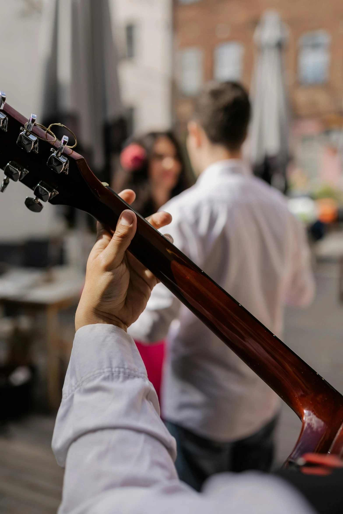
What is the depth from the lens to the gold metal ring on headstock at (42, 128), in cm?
50.1
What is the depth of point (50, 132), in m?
0.494
